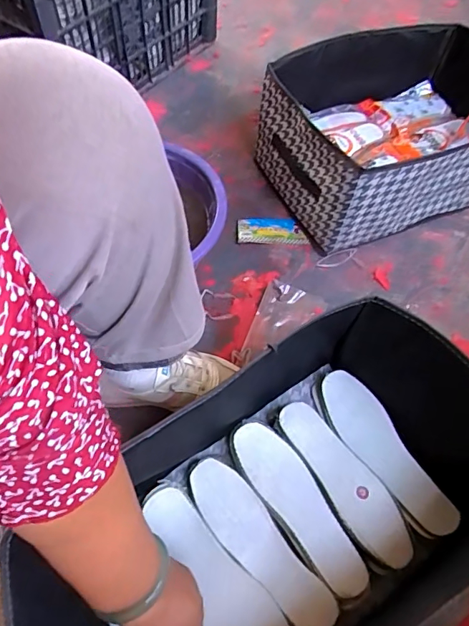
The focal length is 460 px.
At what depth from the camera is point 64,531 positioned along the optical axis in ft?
1.006

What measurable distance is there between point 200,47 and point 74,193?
1071 mm

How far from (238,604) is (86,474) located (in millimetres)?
311

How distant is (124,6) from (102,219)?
82.8 cm

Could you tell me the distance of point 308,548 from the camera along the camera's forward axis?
521 mm

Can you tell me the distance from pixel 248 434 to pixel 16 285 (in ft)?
1.389

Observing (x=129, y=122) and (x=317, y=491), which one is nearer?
(x=129, y=122)

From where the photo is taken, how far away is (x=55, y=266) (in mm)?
275

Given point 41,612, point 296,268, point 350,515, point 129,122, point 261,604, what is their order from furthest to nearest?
point 296,268
point 350,515
point 261,604
point 41,612
point 129,122

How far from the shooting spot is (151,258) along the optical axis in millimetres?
321

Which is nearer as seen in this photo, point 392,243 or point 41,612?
point 41,612

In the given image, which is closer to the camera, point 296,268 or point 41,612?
point 41,612

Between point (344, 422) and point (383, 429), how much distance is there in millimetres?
51

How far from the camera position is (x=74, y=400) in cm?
25.3

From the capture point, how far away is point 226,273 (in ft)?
2.497

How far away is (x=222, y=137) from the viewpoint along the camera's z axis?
3.189ft

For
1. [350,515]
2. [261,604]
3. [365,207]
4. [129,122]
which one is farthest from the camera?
[365,207]

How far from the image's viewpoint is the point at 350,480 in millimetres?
563

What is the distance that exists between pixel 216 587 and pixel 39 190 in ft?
1.489

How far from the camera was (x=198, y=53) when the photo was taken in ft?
3.733

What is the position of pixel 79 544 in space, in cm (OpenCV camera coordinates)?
(-10.8, 16.2, 31.9)

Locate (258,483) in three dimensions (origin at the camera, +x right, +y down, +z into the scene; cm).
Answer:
(2.9, 20.7, 55.7)

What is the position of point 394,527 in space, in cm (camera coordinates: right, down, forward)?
(18.9, 25.2, 53.6)
